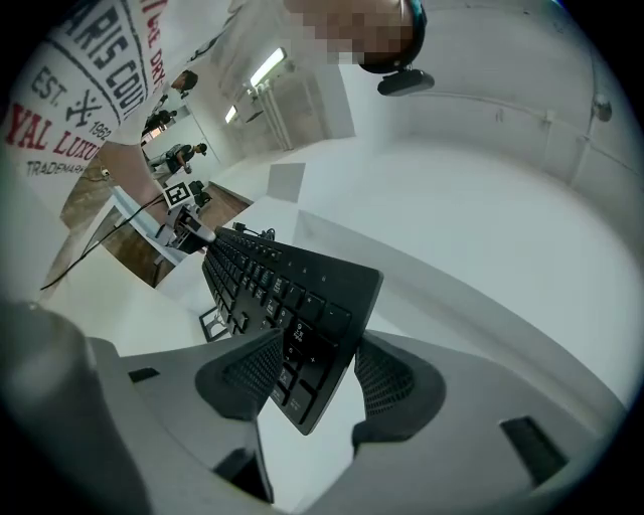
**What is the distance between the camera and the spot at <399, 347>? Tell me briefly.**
Around 7.1 cm.

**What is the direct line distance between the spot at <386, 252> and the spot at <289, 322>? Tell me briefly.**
approx 44.2 cm

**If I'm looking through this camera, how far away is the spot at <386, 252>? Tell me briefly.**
It's about 47.8 cm away.

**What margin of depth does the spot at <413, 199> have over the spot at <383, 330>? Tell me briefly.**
11.4 cm.

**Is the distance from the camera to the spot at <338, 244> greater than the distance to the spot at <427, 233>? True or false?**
true

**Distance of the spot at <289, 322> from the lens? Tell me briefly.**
I'd say 11.0 cm.

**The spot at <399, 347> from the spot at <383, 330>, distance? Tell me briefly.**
Straight line: 44.3 cm.

